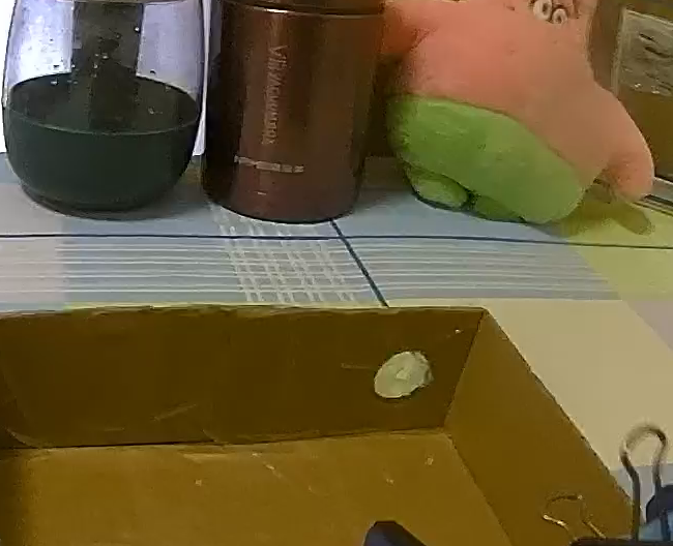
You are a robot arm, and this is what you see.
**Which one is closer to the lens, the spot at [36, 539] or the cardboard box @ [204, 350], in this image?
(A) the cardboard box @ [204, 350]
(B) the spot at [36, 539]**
(B) the spot at [36, 539]

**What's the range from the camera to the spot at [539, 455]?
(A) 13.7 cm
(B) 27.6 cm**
(B) 27.6 cm

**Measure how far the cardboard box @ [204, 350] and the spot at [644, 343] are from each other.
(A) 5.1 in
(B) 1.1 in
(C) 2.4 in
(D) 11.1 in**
(D) 11.1 in

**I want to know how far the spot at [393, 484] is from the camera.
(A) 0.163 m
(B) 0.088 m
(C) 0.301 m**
(C) 0.301 m

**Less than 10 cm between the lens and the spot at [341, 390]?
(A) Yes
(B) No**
(B) No

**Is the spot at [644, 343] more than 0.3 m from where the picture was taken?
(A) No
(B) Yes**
(B) Yes

